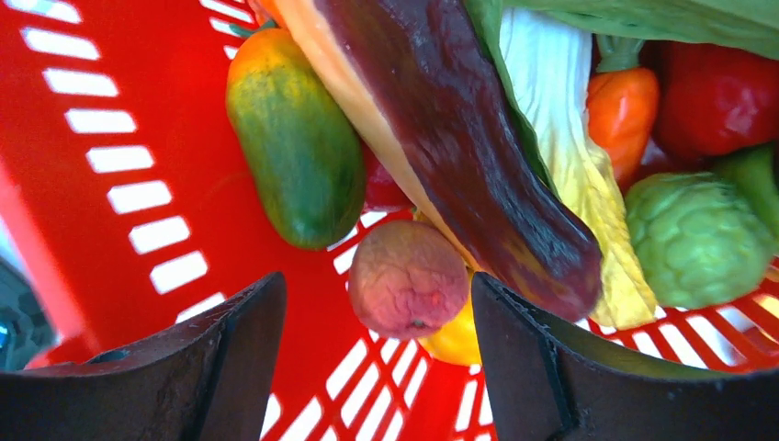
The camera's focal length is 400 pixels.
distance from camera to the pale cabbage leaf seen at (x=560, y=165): 19.5 centimetres
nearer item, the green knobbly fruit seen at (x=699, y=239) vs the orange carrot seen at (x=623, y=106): the green knobbly fruit
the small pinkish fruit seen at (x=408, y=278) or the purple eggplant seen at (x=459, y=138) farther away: the small pinkish fruit
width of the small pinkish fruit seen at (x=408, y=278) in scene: 6.1 centimetres
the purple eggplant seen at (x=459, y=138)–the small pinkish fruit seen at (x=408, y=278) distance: 7.7 centimetres
